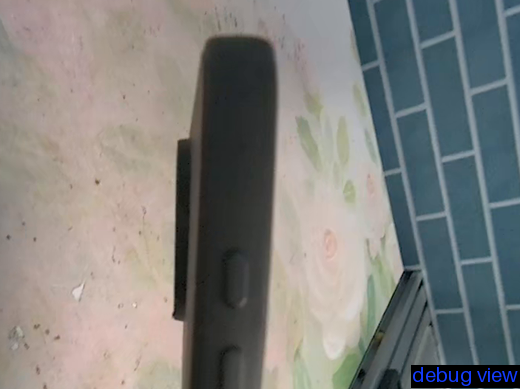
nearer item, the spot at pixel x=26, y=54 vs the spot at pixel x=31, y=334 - The spot at pixel x=31, y=334
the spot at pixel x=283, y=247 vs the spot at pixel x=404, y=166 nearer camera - The spot at pixel x=283, y=247
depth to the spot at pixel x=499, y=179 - 63.5cm
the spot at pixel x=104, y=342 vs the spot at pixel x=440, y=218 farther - The spot at pixel x=440, y=218
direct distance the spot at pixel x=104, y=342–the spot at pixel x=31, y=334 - 3.4cm
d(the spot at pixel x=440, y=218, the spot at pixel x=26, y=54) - 58.1cm
